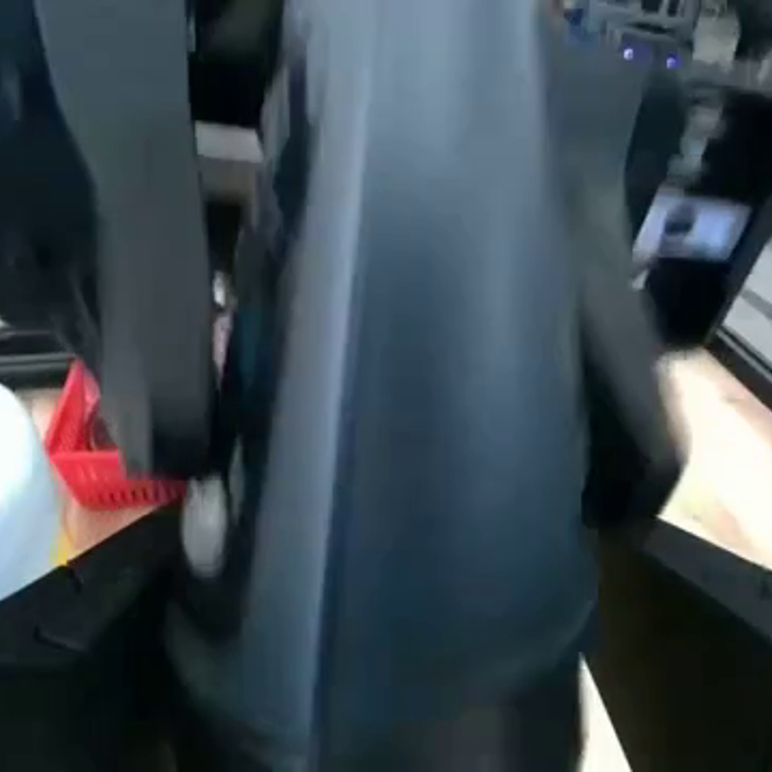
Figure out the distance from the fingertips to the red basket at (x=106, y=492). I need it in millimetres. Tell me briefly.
The gap is 369 mm.

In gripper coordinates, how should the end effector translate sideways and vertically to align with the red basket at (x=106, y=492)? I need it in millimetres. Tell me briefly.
You'd move 150 mm to the left and 162 mm down.

